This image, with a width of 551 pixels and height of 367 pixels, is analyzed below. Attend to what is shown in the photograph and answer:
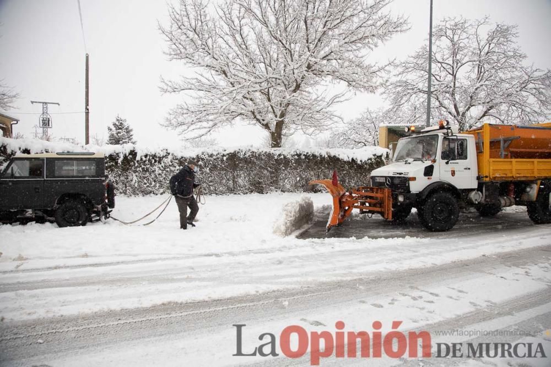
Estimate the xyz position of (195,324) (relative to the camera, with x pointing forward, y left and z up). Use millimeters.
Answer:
(3297, 858, -1526)

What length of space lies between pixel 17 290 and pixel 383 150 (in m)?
14.6

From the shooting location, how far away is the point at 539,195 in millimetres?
9367

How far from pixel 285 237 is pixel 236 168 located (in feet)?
20.9

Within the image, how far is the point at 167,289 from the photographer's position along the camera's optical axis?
13.9ft

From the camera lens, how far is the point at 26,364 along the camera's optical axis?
2602mm

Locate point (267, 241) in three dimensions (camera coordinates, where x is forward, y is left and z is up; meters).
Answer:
(6.95, 0.18, -1.31)

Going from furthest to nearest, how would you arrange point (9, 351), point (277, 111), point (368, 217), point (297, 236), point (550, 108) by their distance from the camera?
1. point (550, 108)
2. point (277, 111)
3. point (368, 217)
4. point (297, 236)
5. point (9, 351)

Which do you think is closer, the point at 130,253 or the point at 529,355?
the point at 529,355

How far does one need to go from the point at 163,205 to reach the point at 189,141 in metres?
6.32

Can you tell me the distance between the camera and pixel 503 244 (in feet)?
22.5

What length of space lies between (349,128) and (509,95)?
62.1 feet

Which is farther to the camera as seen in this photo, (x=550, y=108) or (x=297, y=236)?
(x=550, y=108)

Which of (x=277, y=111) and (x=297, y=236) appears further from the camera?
(x=277, y=111)

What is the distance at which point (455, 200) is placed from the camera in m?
8.49

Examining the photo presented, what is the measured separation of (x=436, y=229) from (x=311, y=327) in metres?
6.25

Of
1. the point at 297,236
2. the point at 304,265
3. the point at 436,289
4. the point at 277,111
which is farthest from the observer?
the point at 277,111

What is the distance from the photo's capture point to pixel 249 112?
1481 cm

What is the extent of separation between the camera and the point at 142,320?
11.1 ft

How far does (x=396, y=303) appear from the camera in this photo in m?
3.78

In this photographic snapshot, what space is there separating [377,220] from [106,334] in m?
8.83

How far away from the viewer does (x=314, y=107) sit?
1486cm

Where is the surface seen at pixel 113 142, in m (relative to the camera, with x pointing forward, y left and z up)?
(34.28, 18.18, 4.57)
